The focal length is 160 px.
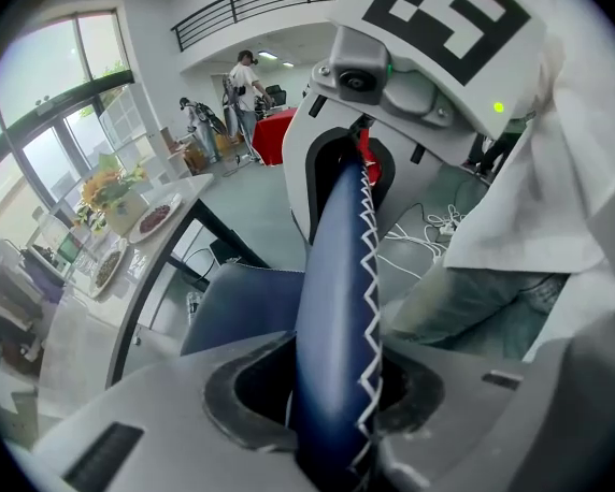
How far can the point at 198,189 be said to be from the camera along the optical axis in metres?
0.35

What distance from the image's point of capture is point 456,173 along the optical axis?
1.52 meters

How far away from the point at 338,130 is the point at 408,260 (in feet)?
3.64

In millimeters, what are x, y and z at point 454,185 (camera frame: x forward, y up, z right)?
(1381, 711, 1657)

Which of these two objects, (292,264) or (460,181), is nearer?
(292,264)

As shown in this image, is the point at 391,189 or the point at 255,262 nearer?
the point at 391,189

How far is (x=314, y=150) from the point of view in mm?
114

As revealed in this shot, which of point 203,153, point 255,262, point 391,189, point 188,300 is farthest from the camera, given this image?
point 203,153

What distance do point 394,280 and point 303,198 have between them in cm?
99.4

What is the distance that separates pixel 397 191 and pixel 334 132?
2.50 inches

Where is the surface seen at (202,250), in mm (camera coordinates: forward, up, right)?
(1356, -41, -955)

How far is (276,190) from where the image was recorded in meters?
1.76

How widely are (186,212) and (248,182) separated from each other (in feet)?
6.54

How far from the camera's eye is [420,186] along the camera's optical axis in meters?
0.10

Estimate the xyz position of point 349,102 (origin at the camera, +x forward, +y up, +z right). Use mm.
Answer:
(91, 102, 28)

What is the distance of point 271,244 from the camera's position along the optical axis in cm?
127.9

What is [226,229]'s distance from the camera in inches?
19.31

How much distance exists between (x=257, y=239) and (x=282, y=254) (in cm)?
29.7

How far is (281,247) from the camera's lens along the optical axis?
1240 millimetres

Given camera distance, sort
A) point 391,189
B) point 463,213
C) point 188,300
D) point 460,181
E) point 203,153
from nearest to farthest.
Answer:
point 391,189, point 188,300, point 463,213, point 460,181, point 203,153

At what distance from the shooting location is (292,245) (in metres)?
1.23

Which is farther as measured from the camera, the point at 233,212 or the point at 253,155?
the point at 253,155
